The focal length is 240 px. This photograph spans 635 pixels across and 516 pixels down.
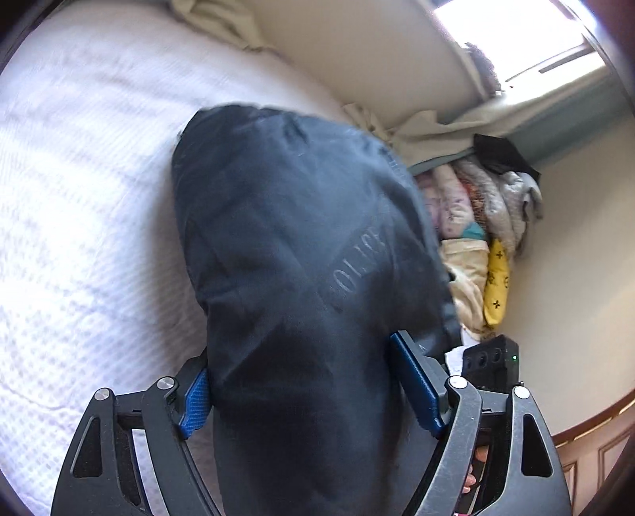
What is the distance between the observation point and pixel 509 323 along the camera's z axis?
32.79 inches

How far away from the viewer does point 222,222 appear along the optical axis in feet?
0.377

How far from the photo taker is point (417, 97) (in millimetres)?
691

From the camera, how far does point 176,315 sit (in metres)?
0.147

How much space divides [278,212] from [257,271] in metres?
0.030

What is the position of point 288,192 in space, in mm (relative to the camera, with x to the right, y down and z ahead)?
(-12, -38, 116)

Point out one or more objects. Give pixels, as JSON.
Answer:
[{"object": "white textured bed cover", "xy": [79, 199]}]

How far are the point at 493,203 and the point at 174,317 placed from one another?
2.984 feet

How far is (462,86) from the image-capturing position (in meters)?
0.609

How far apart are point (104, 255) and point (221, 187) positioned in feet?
0.314

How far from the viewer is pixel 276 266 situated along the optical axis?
3.94 inches

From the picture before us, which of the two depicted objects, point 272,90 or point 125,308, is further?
point 272,90

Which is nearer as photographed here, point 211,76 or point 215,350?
point 215,350

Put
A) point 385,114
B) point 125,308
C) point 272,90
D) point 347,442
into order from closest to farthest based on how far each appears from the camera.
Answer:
point 347,442 < point 125,308 < point 272,90 < point 385,114

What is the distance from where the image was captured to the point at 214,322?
0.098m

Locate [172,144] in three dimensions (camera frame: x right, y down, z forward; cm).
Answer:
(-14.0, -12.5, 19.0)

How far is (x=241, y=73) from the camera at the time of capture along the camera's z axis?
34.0 centimetres

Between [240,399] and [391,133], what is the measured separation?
1.005 metres
